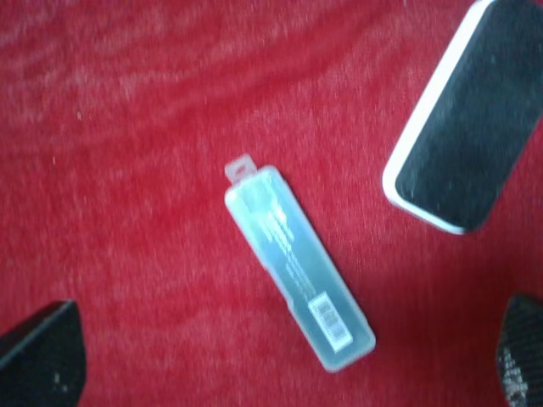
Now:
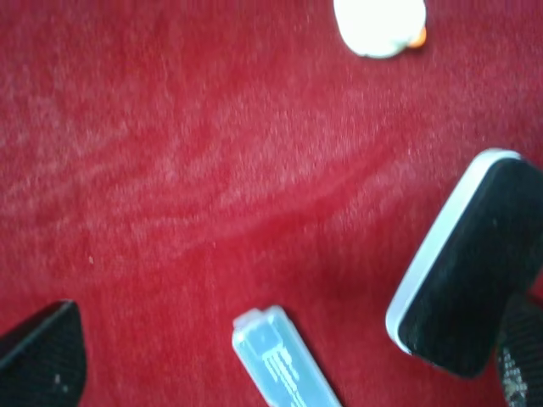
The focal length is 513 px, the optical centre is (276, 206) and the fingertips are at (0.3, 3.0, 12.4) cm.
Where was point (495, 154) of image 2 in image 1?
out of view
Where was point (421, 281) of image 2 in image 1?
[421, 128]
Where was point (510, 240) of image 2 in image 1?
[509, 77]
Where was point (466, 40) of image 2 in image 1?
out of view
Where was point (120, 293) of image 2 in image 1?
[109, 153]
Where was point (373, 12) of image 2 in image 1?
out of view
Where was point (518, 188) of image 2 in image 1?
[516, 22]
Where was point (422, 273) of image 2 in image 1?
[422, 120]
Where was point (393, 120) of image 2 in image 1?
out of view
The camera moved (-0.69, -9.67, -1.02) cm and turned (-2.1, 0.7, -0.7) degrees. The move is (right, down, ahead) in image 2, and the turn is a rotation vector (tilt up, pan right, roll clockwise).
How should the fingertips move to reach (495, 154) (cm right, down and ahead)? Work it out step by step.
In image 1: out of view, so can't triangulate
Depth ≈ 29.3 cm
Right of the camera = (x - centre x) · depth / focal length = (495 - 276) · 29.3 / 513 = 12.5 cm
Down from the camera = (y - centre y) · depth / focal length = (154 - 206) · 29.3 / 513 = -3.0 cm
From the fingertips = (right, down, depth) - fingertips = (12.5, -3.0, 29.3) - (0.3, 3.0, 12.4) = (12.2, -6.0, 16.9) cm
Between the fingers? no
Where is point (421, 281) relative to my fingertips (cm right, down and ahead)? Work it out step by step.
In image 1: (421, 128)
Lens distortion: small
With the camera's turn undone = (421, 128) rotated by (2.1, -0.7, 0.7) degrees = (416, 111)
Shift in y = 111 - 281 = -170 px
Pixels from centre = 111 - 206 = -95 px
Depth = (focal length · move down - pixels from centre · move ahead) / shift = (513 · (-9.67) - (-95) · (-1.02)) / (-170) = (-4960.71 - 96.9) / (-170) = -5057.61 / (-170) = 29.8 cm
Right of the camera = (x - centre x) · depth / focal length = (421 - 276) · 29.8 / 513 = 8.4 cm
Down from the camera = (y - centre y) · depth / focal length = (281 - 206) · 29.8 / 513 = 4.4 cm
From the fingertips = (right, down, depth) - fingertips = (8.4, 4.4, 29.8) - (0.3, 3.0, 12.4) = (8.1, 1.4, 17.4) cm
Between the fingers? no
